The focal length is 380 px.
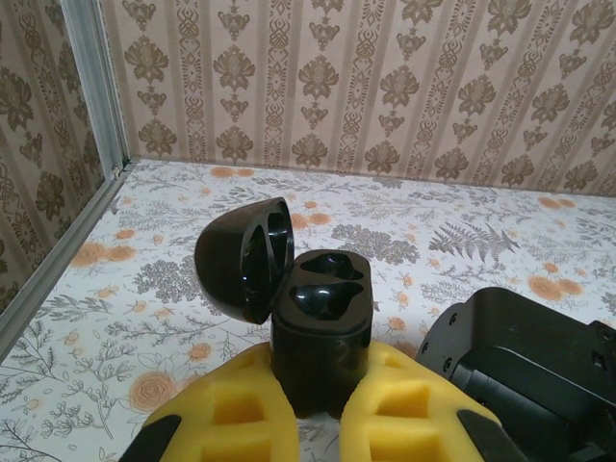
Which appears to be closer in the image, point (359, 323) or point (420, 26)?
point (359, 323)

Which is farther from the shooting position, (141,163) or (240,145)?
(240,145)

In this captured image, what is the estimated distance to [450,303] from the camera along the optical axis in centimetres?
47.4

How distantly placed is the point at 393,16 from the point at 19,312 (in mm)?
644

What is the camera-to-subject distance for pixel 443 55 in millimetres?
620

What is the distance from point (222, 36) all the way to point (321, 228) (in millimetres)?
346

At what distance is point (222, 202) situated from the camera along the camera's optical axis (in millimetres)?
591

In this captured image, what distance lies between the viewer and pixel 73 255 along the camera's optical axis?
1.577 feet

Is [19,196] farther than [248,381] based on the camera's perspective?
Yes

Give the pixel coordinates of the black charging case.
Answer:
(320, 312)

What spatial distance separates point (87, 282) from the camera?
436 millimetres

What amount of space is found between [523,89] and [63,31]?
744mm

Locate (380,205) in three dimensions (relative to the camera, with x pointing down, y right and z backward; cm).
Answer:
(-4.4, 11.8, -63.8)

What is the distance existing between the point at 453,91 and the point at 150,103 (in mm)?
535

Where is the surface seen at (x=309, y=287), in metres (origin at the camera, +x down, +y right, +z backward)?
(0.013, 0.000, -0.085)

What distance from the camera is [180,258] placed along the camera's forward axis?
0.485 metres

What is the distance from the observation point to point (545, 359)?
5.46 inches

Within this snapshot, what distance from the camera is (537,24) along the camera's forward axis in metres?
0.596
